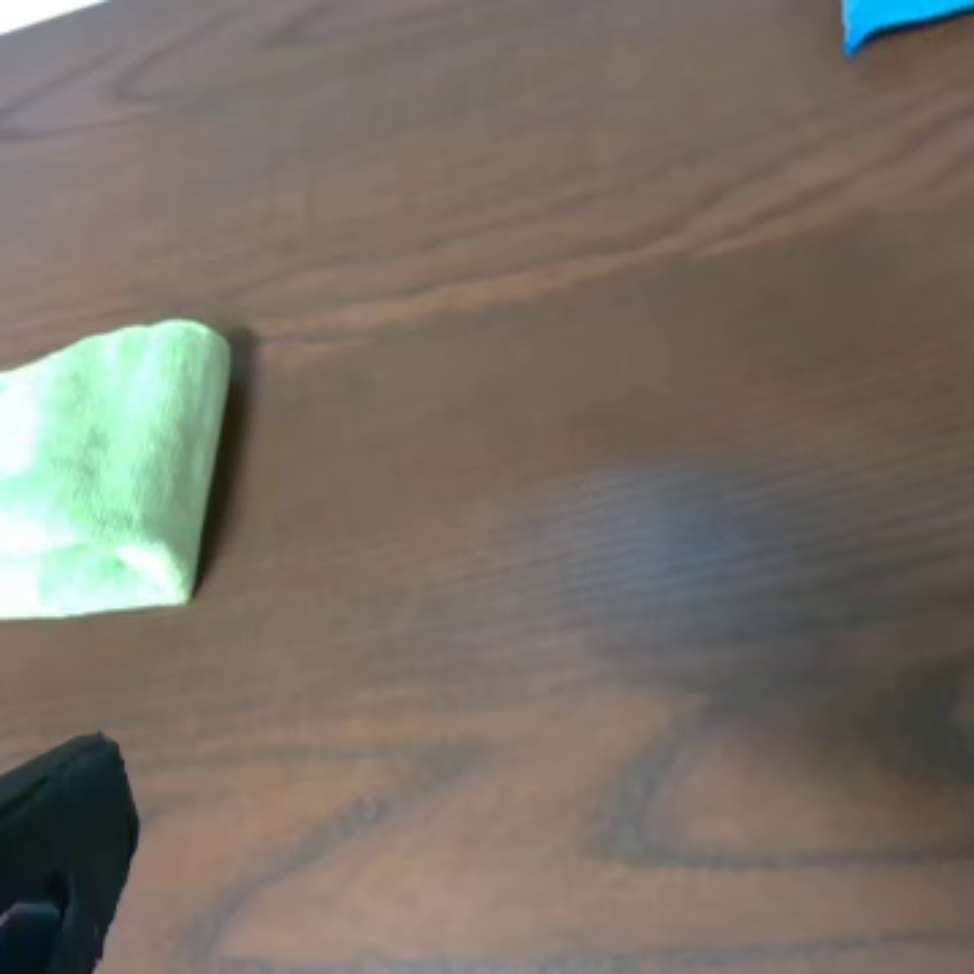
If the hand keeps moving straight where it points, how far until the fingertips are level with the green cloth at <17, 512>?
Around 0.206 metres to go.

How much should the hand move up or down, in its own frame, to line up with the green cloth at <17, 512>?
Move the gripper 0.068 metres down.

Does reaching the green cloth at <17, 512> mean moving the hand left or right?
I'd say left.

